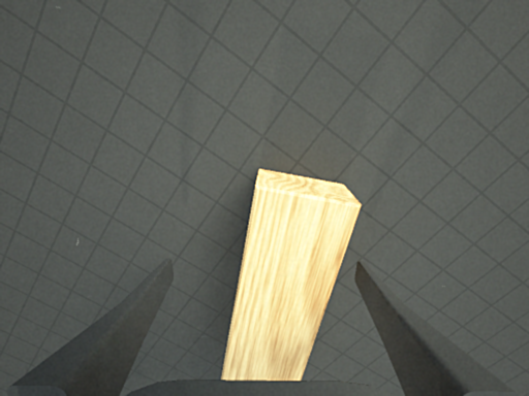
Input: Gripper-to-spot at (x=526, y=295) alignment offset, please. Report lengths in m. Count right and down as positive.
Output: 0.152, 0.025
Input: Gripper-to-spot at (x=344, y=71) alignment offset, please. Report lengths in m. Use signs: + is right and down.
Output: 0.035, -0.092
Input: Gripper-to-spot at (x=25, y=108) alignment offset, please. Report lengths in m. Count right and down as positive.
Output: -0.113, -0.077
